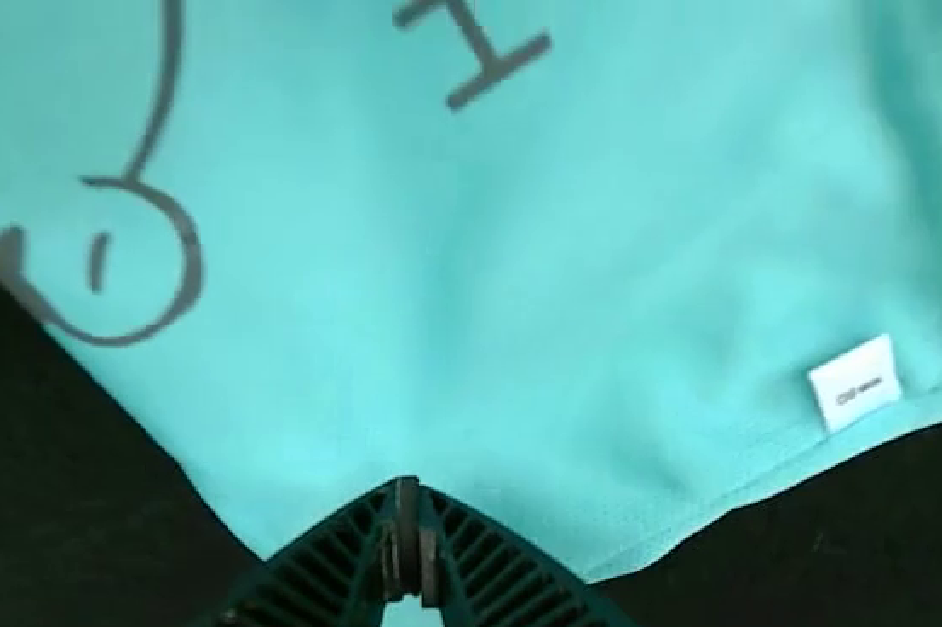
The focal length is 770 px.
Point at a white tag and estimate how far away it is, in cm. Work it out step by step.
Position in the image: (854, 384)
Edge pixels: (818, 403), (894, 365)
Apparent size = √((894 - 818)² + (403 - 365)²) = 85 px
True size ≈ 1.6 cm
Depth = focal length × true size / apparent size = 770 × 1.6 / 85 = 14.5 cm
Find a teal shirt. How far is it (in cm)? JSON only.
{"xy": [518, 254], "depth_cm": 14.4}
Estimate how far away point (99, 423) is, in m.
0.159
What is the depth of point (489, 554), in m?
0.111
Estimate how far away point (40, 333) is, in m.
0.150
